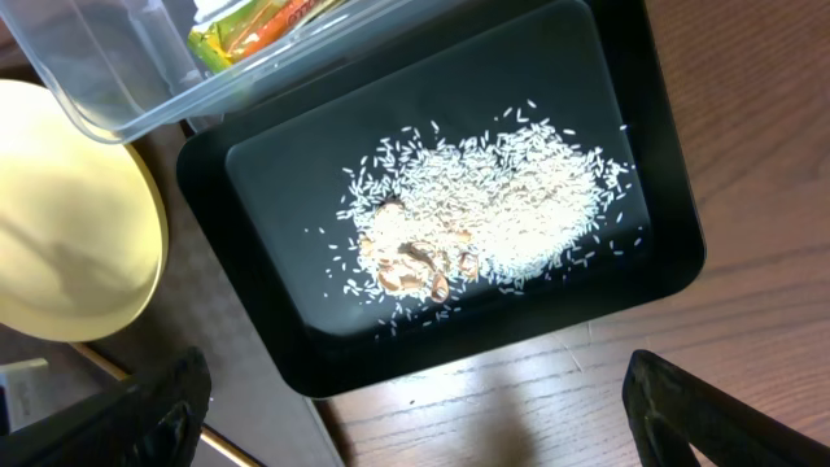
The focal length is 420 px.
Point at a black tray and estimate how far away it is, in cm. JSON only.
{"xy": [263, 182], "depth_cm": 28.4}
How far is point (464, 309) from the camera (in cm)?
29.5
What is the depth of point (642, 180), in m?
0.26
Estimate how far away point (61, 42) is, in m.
0.18
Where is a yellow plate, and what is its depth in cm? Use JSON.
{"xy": [82, 208], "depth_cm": 30.2}
